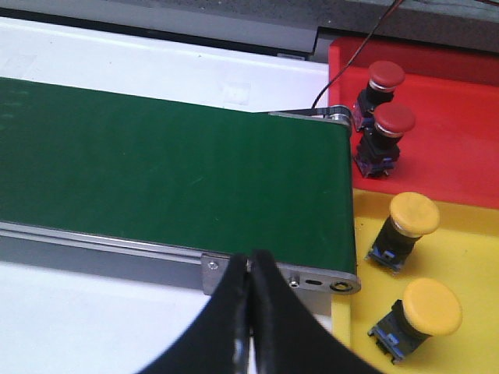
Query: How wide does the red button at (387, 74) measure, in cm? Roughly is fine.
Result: 3 centimetres.
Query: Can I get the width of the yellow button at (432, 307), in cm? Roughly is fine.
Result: 4 centimetres.
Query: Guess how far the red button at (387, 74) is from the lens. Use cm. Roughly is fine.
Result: 39 centimetres.
